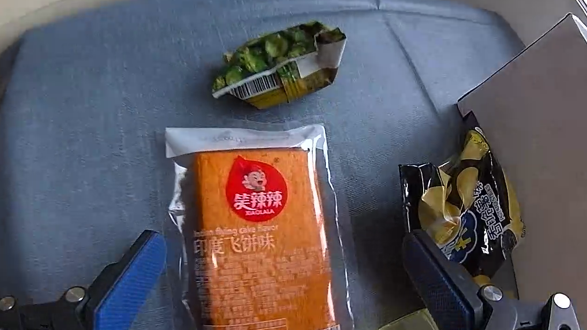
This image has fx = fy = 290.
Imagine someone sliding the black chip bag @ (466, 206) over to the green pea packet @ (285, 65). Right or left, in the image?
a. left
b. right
a. left
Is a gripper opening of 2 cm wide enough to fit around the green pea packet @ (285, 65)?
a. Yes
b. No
b. No
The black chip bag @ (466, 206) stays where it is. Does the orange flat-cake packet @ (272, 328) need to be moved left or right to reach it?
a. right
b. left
a. right
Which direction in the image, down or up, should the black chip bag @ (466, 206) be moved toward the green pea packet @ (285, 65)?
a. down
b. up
b. up
